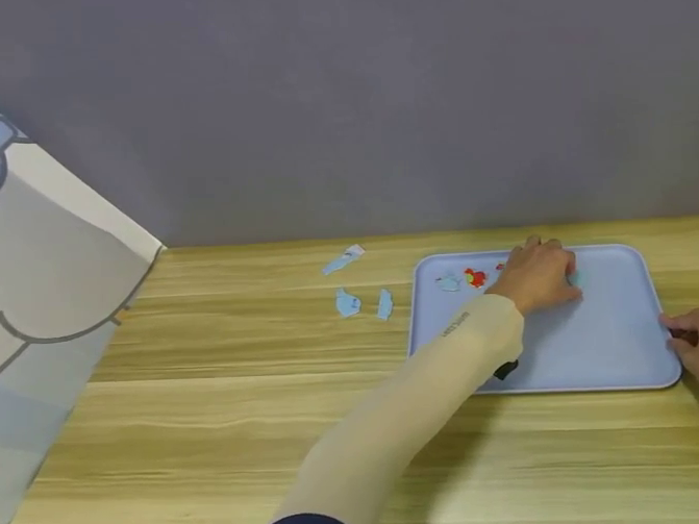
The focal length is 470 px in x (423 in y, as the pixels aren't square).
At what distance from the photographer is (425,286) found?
62.2 cm

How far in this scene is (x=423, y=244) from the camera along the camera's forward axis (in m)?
0.69

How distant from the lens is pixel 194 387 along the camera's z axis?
63.7 cm

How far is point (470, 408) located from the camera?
51.3 cm

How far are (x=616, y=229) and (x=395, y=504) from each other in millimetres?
469

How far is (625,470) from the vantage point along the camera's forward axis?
41.4cm

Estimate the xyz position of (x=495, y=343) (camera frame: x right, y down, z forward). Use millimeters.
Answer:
(136, 86, 428)

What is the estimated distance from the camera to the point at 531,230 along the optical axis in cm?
65.4

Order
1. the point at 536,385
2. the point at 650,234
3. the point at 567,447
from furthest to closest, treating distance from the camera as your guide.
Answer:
the point at 650,234
the point at 536,385
the point at 567,447

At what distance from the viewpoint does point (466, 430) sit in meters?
0.50

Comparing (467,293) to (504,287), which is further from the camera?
(467,293)

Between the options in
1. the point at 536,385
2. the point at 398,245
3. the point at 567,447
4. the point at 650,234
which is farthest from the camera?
the point at 398,245

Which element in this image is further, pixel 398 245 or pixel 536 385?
pixel 398 245

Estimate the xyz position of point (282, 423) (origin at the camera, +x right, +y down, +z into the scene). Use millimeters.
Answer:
(-70, 197, 551)

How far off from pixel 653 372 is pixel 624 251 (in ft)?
0.61

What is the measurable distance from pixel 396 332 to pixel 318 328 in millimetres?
106

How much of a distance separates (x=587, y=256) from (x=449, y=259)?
0.19 m

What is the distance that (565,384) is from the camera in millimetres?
490

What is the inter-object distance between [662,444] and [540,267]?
0.23 meters

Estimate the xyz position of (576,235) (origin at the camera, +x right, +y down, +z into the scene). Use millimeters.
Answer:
(316, -42, 613)

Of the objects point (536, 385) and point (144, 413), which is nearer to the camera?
point (536, 385)

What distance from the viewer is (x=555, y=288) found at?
1.555 feet

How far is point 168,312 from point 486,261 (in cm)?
44.9
